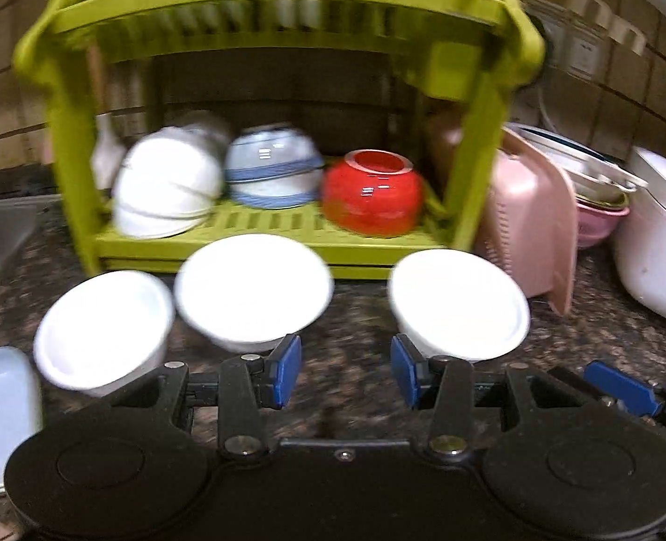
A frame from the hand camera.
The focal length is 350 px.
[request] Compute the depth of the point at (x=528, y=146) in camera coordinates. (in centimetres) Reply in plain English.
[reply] The point at (x=528, y=146) has a depth from the camera of 28.3 cm.
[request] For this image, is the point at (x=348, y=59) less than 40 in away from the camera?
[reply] Yes
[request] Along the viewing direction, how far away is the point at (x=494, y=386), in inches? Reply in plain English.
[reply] The distance from the camera to the point at (x=494, y=386) is 3.5 in.
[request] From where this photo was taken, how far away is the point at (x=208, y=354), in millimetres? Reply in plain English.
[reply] From the lens, the point at (x=208, y=354) is about 292 mm away.
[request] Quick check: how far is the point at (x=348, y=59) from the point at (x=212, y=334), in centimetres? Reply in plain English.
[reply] distance from the point at (x=348, y=59) to the point at (x=212, y=334) is roughly 45.4 cm
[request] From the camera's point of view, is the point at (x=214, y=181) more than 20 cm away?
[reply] Yes
